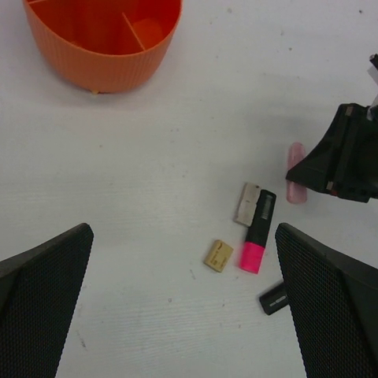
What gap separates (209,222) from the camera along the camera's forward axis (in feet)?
1.227

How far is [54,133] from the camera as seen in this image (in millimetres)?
339

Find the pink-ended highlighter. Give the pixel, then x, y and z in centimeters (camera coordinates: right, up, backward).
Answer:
(256, 230), at (8.4, -5.1, -37.6)

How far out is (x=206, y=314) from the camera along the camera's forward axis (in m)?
0.352

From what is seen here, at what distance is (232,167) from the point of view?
39.8cm

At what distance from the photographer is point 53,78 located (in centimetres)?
35.0

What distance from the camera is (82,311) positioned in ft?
1.033

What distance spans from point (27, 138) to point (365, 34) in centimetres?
56.4

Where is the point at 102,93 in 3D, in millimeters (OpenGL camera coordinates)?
(-102, 112, -363)

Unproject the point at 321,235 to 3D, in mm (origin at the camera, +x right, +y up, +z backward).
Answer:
(184, -64, -420)

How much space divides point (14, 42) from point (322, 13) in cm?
46.4

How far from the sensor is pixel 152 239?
35.0 cm

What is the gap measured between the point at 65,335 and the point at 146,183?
9.76 inches

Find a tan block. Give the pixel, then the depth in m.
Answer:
(217, 255), 0.357 m

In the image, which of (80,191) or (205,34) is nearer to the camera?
(80,191)

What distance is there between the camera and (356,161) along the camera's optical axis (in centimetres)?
31.5

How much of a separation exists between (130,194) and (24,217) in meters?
0.111

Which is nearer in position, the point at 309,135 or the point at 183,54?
the point at 183,54

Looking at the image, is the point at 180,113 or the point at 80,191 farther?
the point at 180,113
